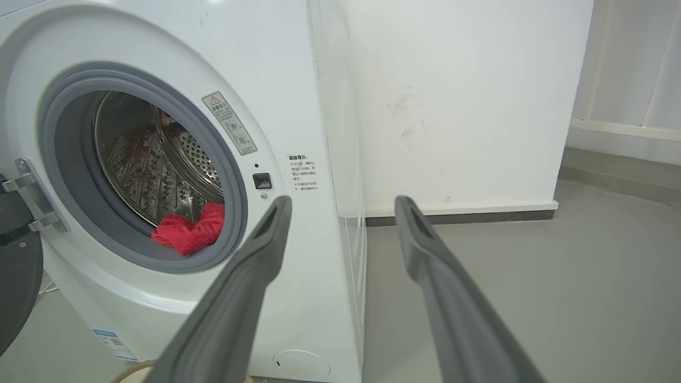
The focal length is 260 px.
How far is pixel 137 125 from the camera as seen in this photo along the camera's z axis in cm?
61.7

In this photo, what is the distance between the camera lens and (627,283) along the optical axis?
25.77 inches

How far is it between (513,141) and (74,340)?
1464mm

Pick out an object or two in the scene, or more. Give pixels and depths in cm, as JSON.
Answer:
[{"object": "white wall", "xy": [468, 106], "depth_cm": 82.9}]

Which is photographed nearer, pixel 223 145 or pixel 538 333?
pixel 223 145

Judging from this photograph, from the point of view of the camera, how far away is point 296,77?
0.889 feet

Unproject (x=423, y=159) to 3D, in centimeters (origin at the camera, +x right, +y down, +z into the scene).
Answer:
(29.5, -9.7, 92.0)

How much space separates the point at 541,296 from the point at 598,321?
0.12 meters

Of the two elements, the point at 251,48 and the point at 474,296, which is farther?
the point at 251,48

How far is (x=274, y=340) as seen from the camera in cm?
48.0

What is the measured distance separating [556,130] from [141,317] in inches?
47.76

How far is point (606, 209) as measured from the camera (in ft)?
3.08

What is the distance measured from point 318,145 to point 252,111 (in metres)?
0.08

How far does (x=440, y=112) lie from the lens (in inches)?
33.43

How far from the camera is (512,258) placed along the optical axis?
80.5 centimetres

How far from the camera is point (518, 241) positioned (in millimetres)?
867

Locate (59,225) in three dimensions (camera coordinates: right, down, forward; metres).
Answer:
(-0.494, 0.069, 0.441)

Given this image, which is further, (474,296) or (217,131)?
(217,131)
